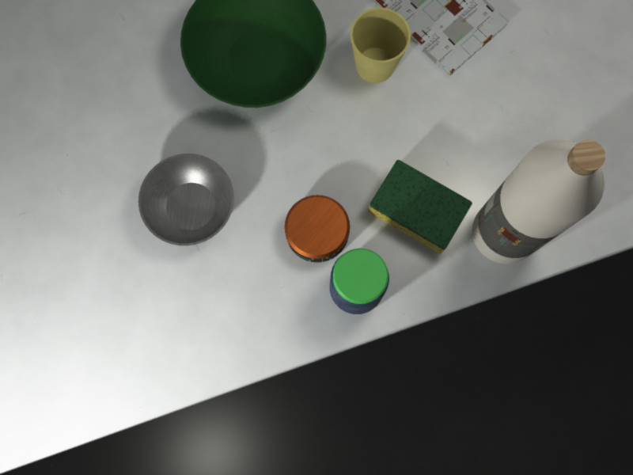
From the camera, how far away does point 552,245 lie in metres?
0.974

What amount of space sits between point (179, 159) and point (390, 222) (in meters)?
0.292

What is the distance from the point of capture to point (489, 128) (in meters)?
1.010

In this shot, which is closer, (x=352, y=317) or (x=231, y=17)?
(x=352, y=317)

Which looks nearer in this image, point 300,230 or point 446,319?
point 300,230

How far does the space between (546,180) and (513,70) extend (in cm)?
36.2

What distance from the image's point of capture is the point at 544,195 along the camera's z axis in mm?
727

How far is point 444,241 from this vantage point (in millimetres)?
940

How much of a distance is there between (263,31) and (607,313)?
985 mm

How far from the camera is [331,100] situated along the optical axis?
102.0 cm

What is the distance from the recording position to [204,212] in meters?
0.980

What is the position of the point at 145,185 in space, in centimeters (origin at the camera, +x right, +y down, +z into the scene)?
(-22.3, -6.8, 95.6)

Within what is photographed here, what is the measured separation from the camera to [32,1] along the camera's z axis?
1.054 m

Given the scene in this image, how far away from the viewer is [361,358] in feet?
5.064

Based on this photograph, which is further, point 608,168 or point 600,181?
point 608,168

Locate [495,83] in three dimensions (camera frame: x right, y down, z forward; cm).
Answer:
(25.1, -21.6, 102.5)

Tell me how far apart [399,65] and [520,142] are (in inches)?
7.85
